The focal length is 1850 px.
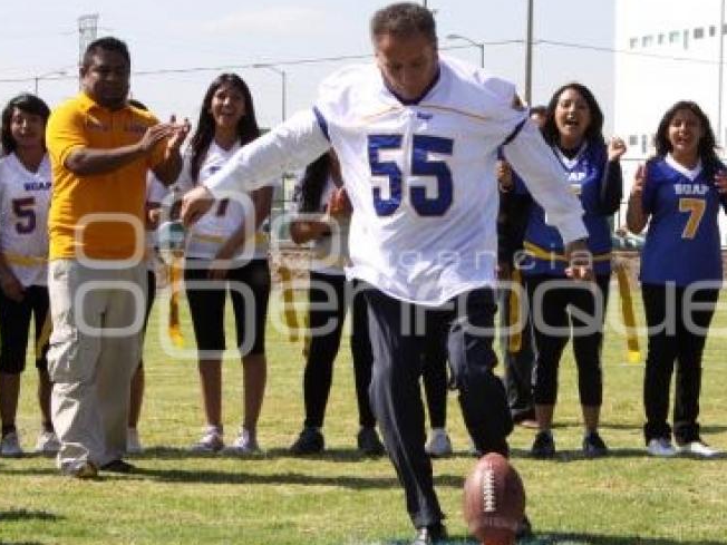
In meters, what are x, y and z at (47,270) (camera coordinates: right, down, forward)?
(-1.92, -0.01, 11.29)

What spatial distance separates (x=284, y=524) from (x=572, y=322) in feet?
10.9

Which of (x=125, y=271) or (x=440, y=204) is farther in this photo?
(x=125, y=271)

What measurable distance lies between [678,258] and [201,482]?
331 centimetres

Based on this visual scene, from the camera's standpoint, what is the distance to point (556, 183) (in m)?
8.14

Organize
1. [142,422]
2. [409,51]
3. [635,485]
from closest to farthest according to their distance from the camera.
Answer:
[409,51] → [635,485] → [142,422]

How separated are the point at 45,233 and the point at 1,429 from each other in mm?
1258

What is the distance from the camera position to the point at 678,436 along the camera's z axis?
11.5m

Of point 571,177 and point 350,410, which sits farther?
point 350,410

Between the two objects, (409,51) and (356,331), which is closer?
(409,51)

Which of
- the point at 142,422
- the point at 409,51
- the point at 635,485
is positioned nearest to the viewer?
the point at 409,51

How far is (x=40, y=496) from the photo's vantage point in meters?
9.50

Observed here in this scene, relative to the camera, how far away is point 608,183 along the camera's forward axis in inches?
447

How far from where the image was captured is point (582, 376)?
11427 mm

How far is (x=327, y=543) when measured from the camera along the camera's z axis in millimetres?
8003

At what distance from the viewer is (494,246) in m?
7.96

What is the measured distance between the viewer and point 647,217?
1152 cm

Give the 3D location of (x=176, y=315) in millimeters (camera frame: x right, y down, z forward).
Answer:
(-1236, 288, 12276)

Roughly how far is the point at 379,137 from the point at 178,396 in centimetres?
854

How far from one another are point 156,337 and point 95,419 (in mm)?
14693

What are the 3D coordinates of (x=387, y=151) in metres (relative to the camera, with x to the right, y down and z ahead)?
(0.10, -0.51, 7.84)

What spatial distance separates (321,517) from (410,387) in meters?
1.21

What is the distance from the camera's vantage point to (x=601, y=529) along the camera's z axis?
8.45m
